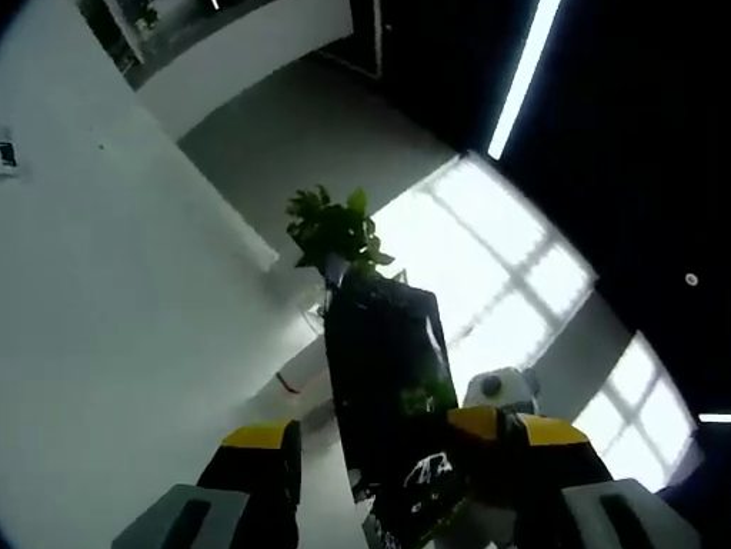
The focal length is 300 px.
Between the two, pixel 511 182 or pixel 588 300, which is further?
pixel 511 182

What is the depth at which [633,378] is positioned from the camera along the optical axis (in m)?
1.787

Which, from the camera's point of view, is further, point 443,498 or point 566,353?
point 566,353

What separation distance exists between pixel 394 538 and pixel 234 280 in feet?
1.584

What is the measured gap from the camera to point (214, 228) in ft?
2.107

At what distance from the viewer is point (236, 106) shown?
116.68 inches

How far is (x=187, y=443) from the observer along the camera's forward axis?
136 mm

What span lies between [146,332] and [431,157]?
8.949 ft

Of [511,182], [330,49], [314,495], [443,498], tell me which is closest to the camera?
[443,498]

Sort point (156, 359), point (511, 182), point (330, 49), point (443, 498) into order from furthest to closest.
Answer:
point (330, 49) > point (511, 182) > point (156, 359) > point (443, 498)

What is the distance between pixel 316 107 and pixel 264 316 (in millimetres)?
2998

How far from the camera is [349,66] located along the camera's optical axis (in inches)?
118.32

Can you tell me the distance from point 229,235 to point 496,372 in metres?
0.707

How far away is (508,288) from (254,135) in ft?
9.385

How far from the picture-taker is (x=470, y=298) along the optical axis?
2.228m

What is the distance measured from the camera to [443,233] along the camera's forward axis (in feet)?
7.871

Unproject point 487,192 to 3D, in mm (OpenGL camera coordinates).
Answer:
(1076, 745, -2481)

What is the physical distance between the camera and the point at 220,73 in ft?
6.228

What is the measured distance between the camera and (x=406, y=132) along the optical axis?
8.739 ft

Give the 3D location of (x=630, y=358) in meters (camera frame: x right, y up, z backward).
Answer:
(2.336, -0.743, -1.848)

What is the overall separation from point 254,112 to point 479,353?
3.318 m

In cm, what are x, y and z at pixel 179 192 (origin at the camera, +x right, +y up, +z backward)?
(-38.5, 16.7, -51.8)

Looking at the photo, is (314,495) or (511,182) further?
(511,182)
